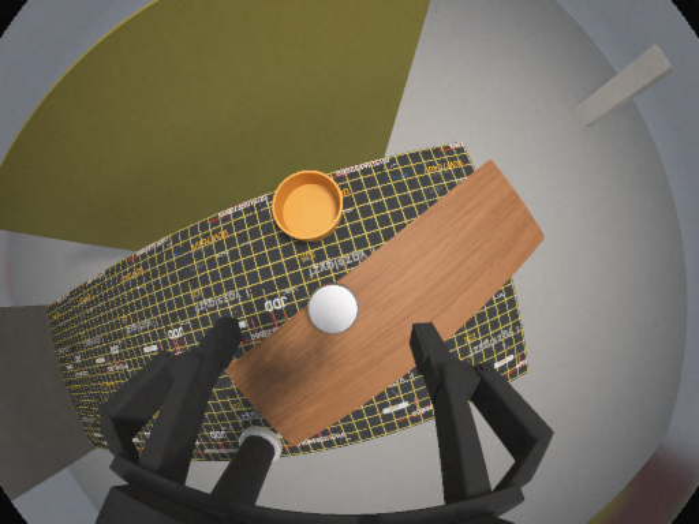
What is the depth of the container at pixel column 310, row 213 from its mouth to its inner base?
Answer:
0.047m
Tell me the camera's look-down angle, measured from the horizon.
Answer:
86°
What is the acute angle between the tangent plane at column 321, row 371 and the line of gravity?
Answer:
90°
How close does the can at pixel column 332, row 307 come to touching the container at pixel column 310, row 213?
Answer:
0.074m
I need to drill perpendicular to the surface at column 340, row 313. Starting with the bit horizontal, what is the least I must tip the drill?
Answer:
90°
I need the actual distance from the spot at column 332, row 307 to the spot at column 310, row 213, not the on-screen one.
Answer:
0.168m
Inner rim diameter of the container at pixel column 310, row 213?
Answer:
0.107m
